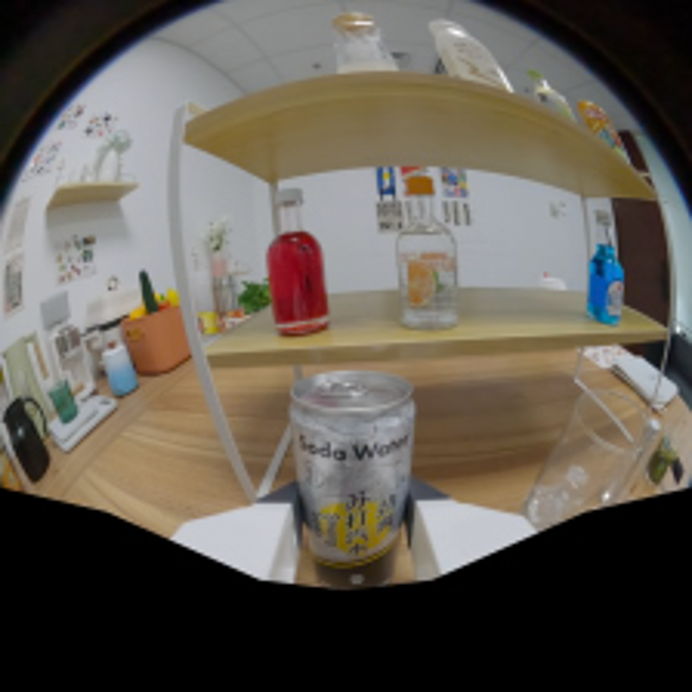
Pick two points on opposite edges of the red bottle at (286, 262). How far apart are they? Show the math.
Physical size ~ 3.6 cm
Endpoints: (266, 265), (322, 258)
Apparent size = sqrt((322 - 266)**2 + (265 - 258)**2) = 56 px
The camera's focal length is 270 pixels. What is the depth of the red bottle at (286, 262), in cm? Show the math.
Depth = focal length * physical size / apparent size = 270 * 3.6 / 56 = 17.4 cm
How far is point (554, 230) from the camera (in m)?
1.573
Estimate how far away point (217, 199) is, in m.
1.311
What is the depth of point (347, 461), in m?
0.090
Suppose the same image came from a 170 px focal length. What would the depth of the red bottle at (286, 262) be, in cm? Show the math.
Depth = focal length * physical size / apparent size = 170 * 3.6 / 56 = 10.9 cm
